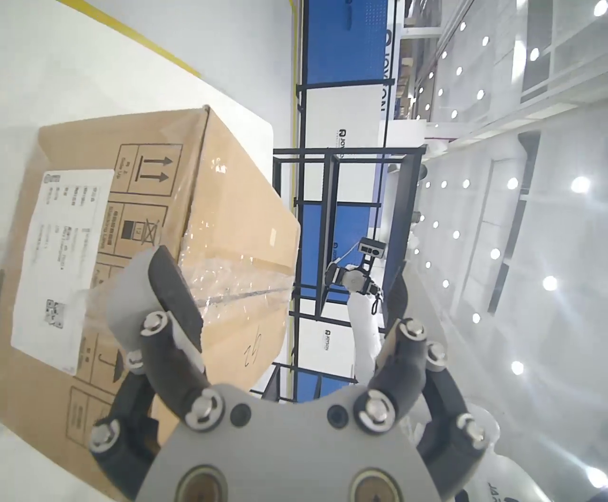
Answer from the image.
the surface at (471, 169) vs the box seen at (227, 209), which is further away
The surface at (471, 169)
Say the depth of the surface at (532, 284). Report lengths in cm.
347 centimetres
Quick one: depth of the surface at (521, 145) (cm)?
346 centimetres
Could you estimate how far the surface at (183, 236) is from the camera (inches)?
5 inches
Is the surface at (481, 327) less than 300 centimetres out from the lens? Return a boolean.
False
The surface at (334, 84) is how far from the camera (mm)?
2558 millimetres
